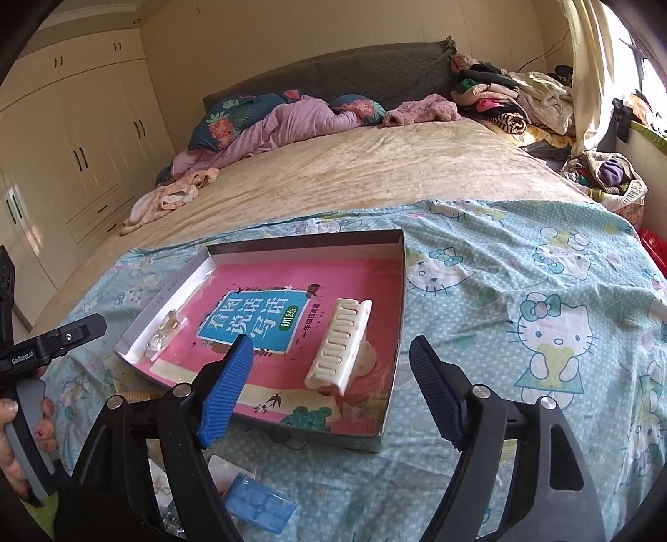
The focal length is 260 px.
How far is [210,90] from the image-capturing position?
1809 millimetres

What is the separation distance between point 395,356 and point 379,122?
4.742 feet

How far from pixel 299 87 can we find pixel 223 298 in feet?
6.374

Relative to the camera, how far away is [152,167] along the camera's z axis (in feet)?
6.693

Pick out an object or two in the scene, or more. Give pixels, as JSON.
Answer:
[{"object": "tray", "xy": [392, 355]}]

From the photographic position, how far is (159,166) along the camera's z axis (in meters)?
2.123

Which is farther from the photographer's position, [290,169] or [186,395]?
[290,169]

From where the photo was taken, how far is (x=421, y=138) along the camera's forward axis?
2.630 feet

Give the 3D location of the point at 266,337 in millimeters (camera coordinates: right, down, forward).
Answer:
(-63, 62, 237)

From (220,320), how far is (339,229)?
214 mm

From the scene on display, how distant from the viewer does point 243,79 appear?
1.720 m

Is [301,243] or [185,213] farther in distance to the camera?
[185,213]

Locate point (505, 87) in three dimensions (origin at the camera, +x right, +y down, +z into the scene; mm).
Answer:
(1016, -1088, 926)

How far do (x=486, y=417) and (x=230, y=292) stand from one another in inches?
12.40

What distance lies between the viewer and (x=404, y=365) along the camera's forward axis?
0.186 m

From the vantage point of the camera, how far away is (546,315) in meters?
0.168

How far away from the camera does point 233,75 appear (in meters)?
1.695

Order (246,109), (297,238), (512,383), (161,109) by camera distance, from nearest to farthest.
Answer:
(512,383) < (297,238) < (246,109) < (161,109)
